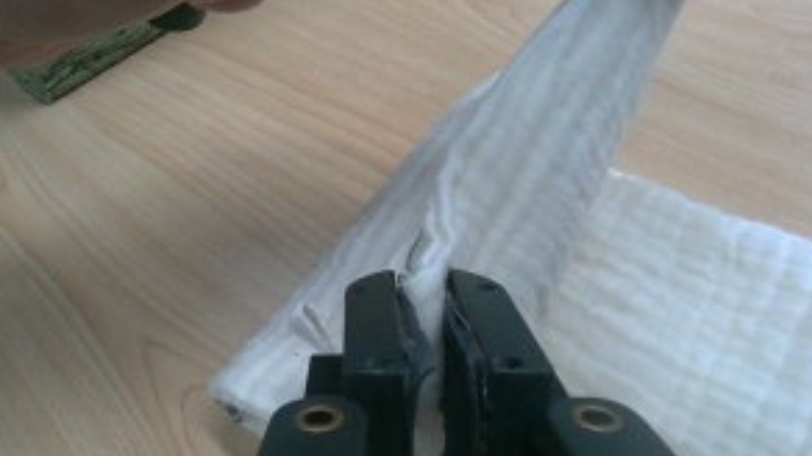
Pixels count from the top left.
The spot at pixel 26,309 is 0.000 metres above the table.
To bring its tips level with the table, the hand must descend 0.072 metres.
